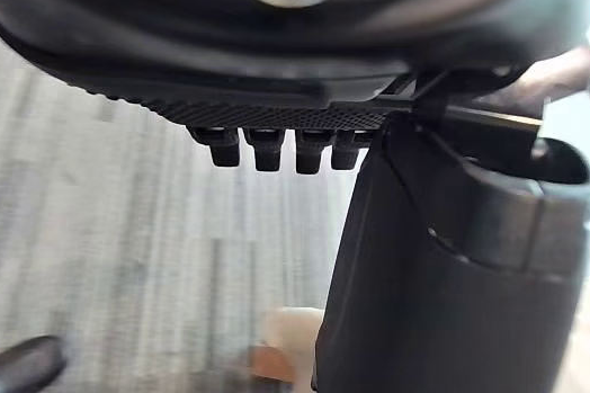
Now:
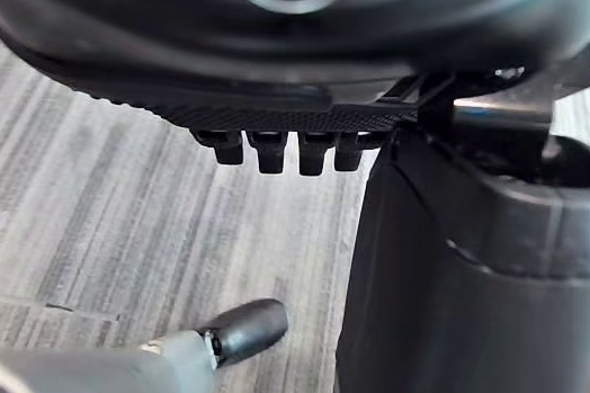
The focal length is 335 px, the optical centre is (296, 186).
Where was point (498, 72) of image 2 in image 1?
moved
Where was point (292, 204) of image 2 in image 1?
[71, 228]
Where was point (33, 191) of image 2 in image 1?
out of view
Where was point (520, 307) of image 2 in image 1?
on the gripper
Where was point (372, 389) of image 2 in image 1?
on the gripper
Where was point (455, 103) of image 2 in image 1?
moved
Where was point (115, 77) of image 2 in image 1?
on the gripper
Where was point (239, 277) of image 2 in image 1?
[3, 320]
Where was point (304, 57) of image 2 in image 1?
on the gripper
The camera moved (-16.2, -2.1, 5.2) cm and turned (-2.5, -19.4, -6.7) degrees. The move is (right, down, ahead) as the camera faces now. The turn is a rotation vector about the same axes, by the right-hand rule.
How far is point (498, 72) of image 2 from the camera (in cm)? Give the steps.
In image 1: it moved, so can't triangulate
Depth by eye ≈ 5.2 cm
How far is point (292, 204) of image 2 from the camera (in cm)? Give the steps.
In image 1: (71, 228)
Lens distortion: small
Without the rotation = (71, 228) rotated by (2.5, 19.4, 6.7) degrees = (208, 192)
Parallax in x = 208 - 292 = -84 px
Pixels from centre = 208 - 296 = -88 px
Depth = (focal length · move right - pixels from centre · move ahead) / parallax = (335 · (-16.2) - (-88) · 5.2) / (-84) = (-5427 - (-457.6)) / (-84) = -4969.4 / (-84) = 59.2 cm
